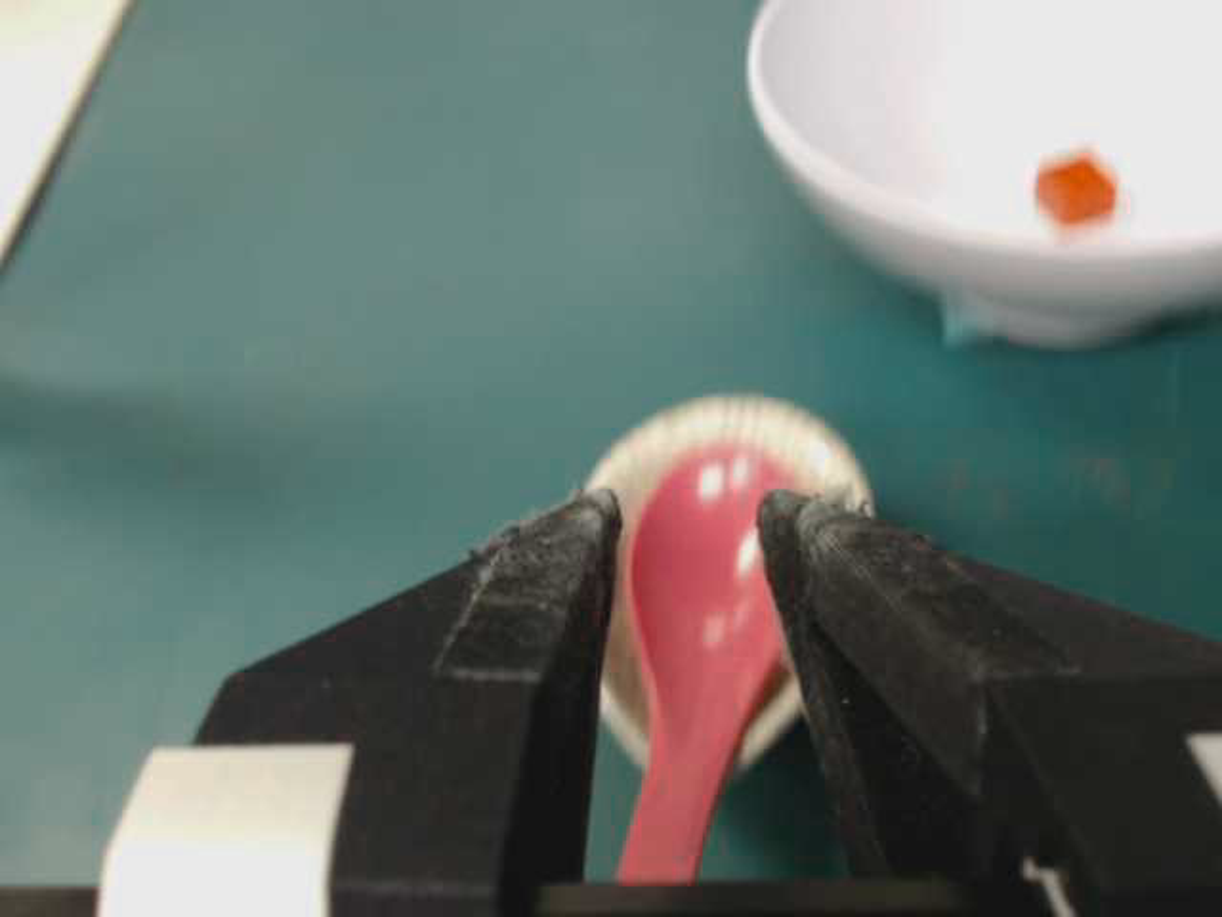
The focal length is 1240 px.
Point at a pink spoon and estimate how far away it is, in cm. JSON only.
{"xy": [697, 587], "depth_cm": 26.2}
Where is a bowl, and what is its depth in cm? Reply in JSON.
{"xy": [913, 115], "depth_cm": 34.3}
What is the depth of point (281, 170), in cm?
41.4
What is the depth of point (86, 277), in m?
0.393
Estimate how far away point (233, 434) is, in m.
0.337
